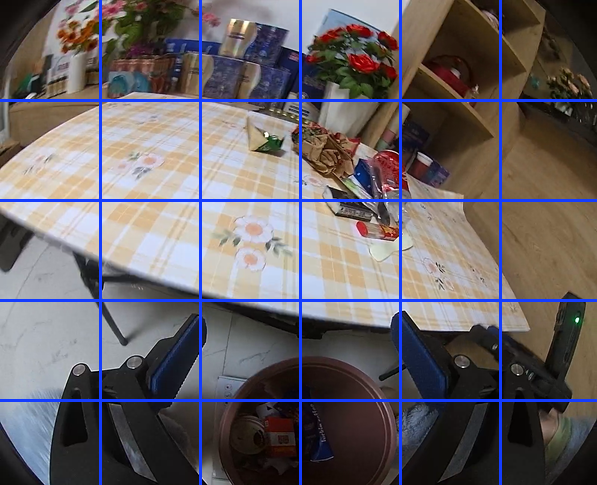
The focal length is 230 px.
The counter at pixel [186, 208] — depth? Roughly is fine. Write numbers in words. Twenty centimetres.
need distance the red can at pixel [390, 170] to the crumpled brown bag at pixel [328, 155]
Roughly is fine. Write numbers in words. Twelve centimetres.
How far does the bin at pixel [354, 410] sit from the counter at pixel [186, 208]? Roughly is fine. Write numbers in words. Forty centimetres.
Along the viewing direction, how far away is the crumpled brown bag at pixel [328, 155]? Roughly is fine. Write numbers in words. Thirty-five centimetres.
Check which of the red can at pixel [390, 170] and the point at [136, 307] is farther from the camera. The point at [136, 307].
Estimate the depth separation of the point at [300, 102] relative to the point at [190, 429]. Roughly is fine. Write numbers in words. Thirty-eight centimetres.
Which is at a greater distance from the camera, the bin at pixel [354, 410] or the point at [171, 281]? The bin at pixel [354, 410].
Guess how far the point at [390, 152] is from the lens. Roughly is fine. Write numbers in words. Thirty-seven centimetres.
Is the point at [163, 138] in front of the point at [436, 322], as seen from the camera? No.
